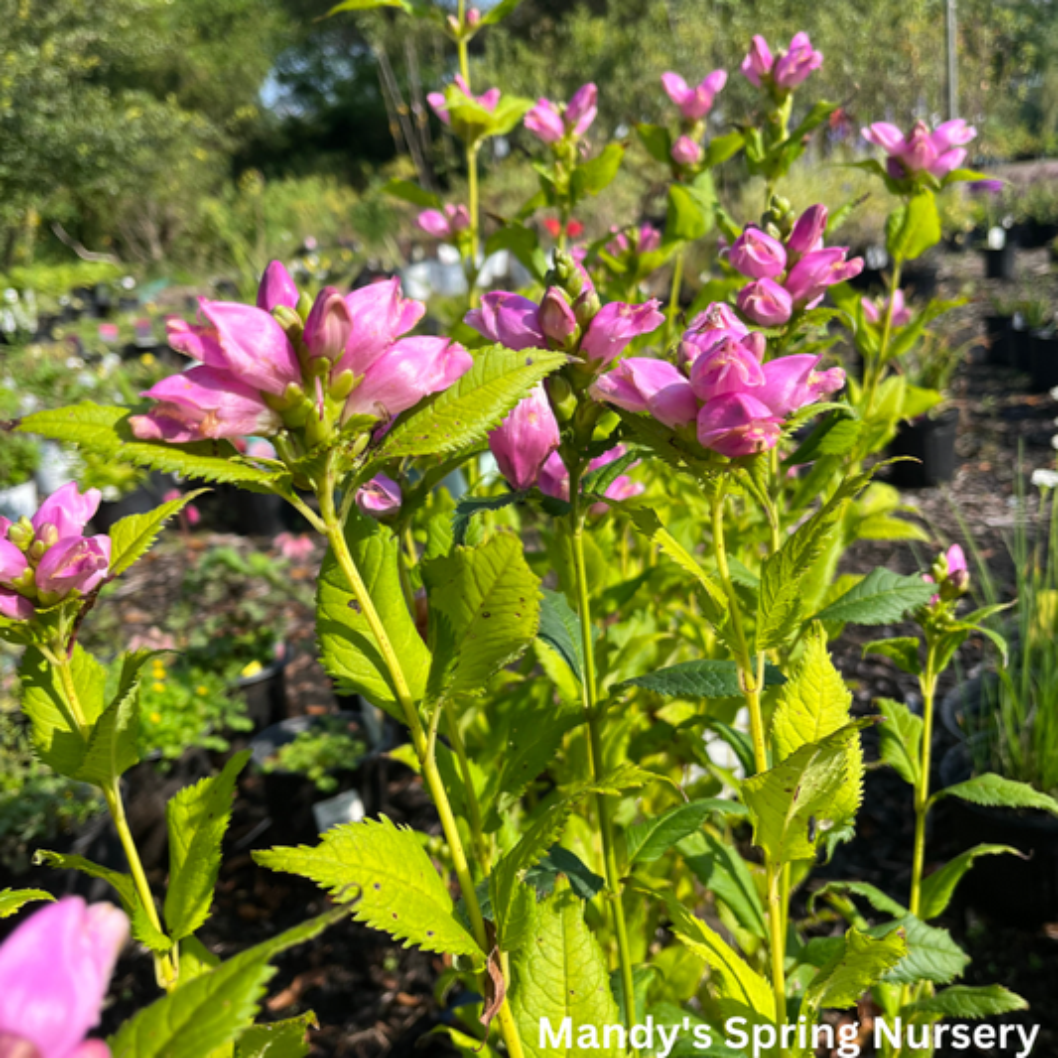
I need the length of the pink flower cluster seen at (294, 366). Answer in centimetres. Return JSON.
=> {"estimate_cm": 7.4}
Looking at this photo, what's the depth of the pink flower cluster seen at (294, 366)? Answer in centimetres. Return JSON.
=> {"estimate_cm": 30.5}
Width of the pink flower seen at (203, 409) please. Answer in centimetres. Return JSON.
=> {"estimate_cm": 1.6}
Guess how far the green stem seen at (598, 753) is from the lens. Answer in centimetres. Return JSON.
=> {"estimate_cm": 41.6}
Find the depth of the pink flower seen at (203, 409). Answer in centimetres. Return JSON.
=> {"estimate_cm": 29.7}
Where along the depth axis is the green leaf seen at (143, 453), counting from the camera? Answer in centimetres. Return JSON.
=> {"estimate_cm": 28.9}
